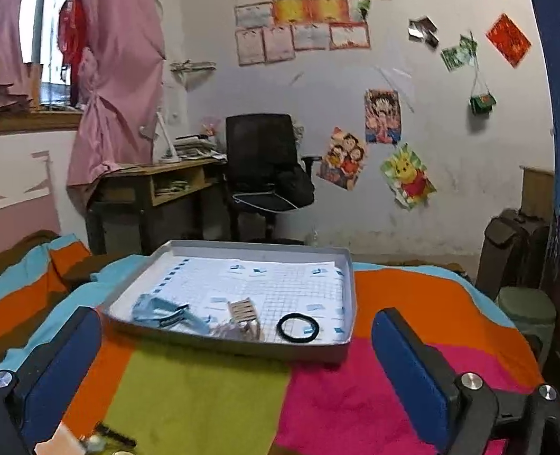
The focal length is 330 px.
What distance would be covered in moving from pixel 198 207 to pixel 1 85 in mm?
1749

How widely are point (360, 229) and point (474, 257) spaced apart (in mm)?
927

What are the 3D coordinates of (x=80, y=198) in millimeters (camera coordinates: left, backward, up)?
(896, -1267, 129)

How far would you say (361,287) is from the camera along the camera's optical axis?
52.5 cm

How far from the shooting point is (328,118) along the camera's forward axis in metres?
2.119

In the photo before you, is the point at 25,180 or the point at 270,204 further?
the point at 270,204

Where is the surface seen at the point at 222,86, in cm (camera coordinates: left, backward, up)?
(39.8, -219.1, 103.1)

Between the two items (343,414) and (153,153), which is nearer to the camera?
(343,414)

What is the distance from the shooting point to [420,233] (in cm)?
217.4

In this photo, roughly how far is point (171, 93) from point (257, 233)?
46.96 inches

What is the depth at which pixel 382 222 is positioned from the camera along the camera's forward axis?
221.8cm

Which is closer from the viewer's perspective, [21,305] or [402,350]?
[402,350]

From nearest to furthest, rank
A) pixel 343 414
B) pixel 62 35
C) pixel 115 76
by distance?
pixel 343 414, pixel 62 35, pixel 115 76

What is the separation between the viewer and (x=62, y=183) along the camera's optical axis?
115.2 cm

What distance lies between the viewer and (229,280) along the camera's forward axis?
1.754ft

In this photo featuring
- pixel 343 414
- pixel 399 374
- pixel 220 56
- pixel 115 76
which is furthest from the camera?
pixel 220 56

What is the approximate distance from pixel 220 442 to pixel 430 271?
1.516 feet

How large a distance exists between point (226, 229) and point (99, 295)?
1.867 meters

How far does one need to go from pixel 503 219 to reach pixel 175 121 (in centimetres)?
210.6

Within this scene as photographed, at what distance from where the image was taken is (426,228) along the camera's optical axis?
2.159m

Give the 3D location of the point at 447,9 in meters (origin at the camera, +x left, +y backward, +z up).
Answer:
(-1.271, -1.715, 1.522)

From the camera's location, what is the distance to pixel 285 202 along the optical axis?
69.34 inches

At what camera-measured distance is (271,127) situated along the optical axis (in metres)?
2.070
